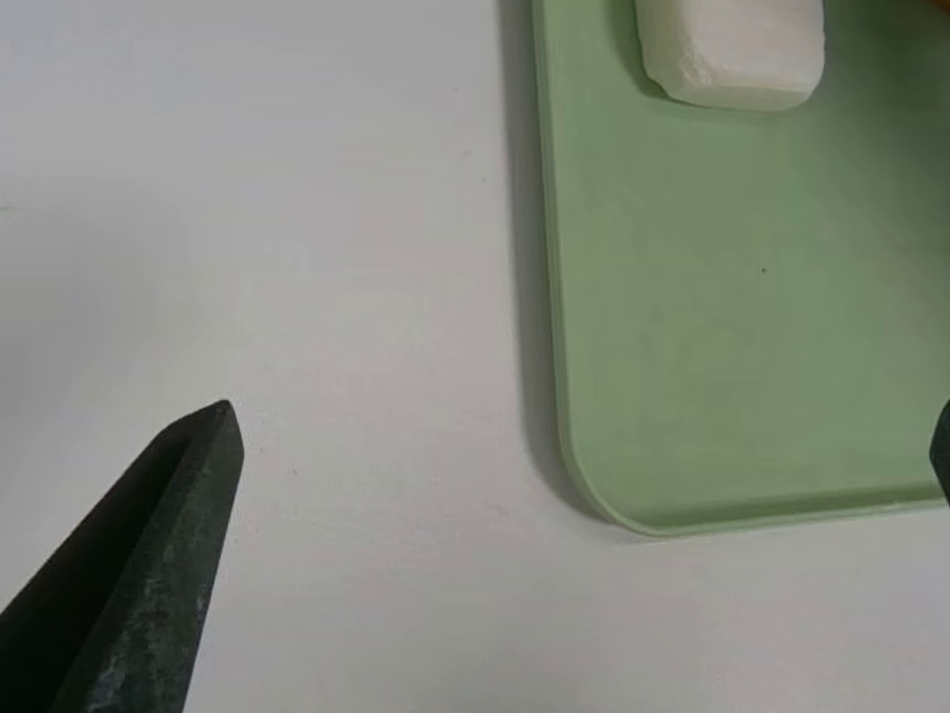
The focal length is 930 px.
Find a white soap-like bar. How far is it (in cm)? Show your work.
Position in the image: (728, 0)
Edges: (639, 29), (822, 29)
Apparent size = 822 − 639 = 183 px
Real size ≈ 6.1 cm
Depth = focal length × real size ÷ apparent size = 930 × 6.1 ÷ 183 = 31.0 cm
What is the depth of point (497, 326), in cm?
27.9
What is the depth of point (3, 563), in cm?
22.3
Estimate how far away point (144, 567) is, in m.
0.088
